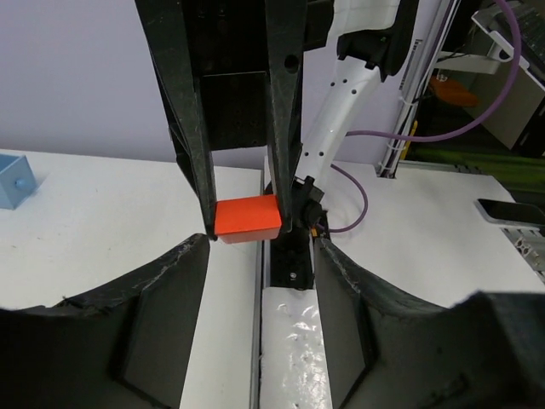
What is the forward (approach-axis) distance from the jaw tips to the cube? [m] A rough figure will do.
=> 0.01 m
